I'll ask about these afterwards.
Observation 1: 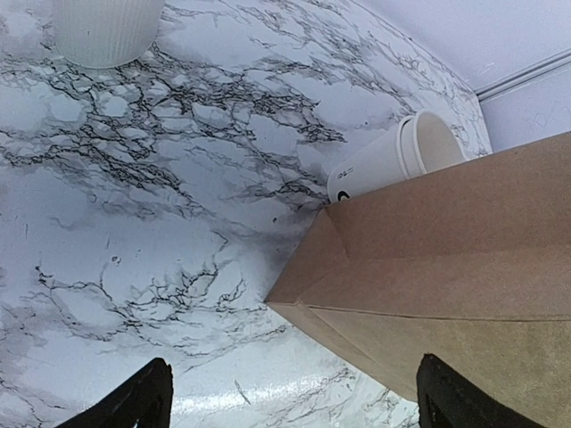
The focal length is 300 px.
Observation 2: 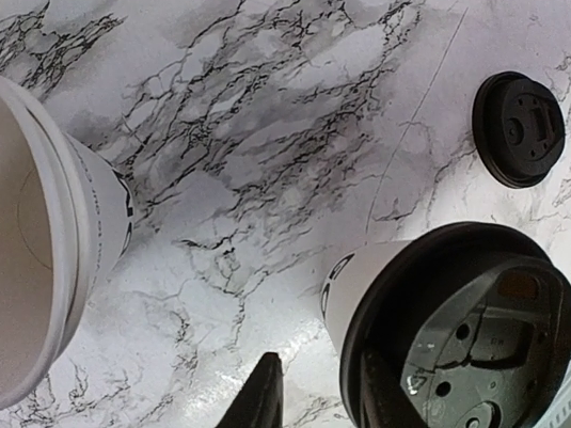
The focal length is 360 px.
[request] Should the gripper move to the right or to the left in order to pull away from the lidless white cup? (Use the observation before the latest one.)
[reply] left
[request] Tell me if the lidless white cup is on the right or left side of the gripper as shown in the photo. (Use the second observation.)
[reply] left
